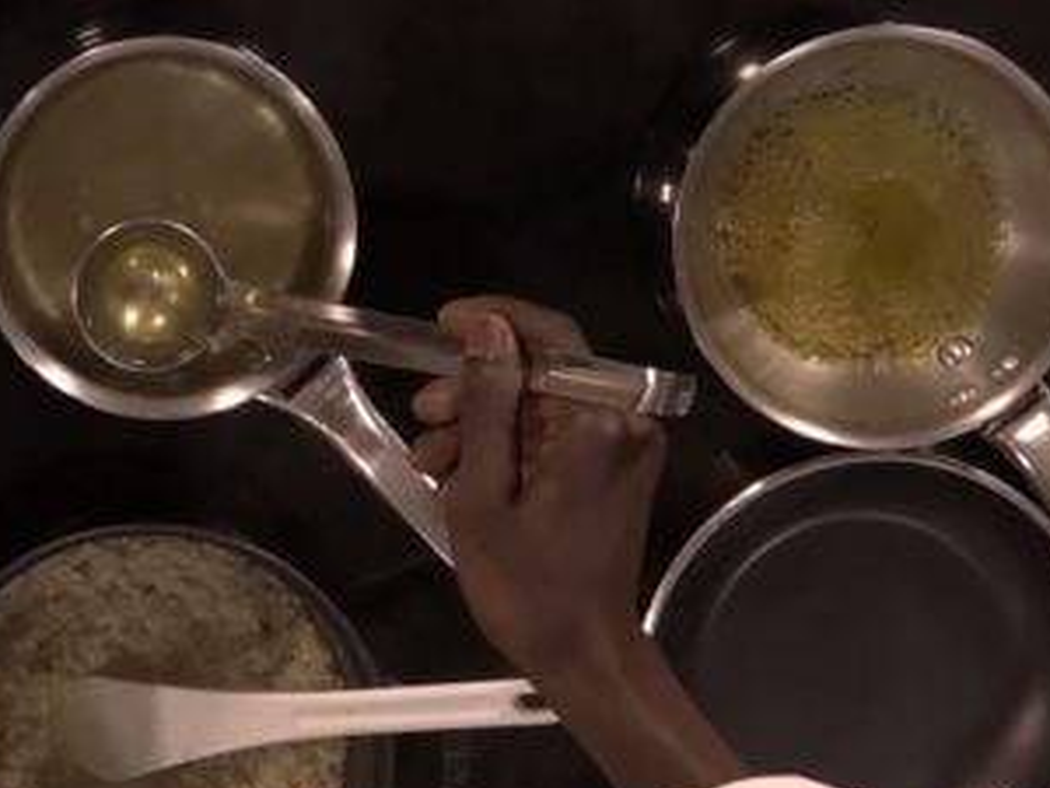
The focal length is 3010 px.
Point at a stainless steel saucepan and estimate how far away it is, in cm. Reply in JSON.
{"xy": [1002, 327], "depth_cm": 132.0}
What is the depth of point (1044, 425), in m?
1.306
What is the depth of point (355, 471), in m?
1.320
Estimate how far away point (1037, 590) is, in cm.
134.7
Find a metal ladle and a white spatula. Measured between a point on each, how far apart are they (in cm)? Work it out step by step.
Metal ladle: at (211, 313), depth ≈ 129.3 cm
White spatula: at (260, 719), depth ≈ 126.3 cm
Gap across the image ≈ 17.4 cm
Depth gap = 129.3 - 126.3 = 3.0 cm
Distance = sqrt(gap across the image^2 + depth gap^2) = sqrt(17.4^2 + 3.0^2) = 17.7 cm
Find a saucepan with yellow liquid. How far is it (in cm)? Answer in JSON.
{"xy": [201, 183], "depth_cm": 129.9}
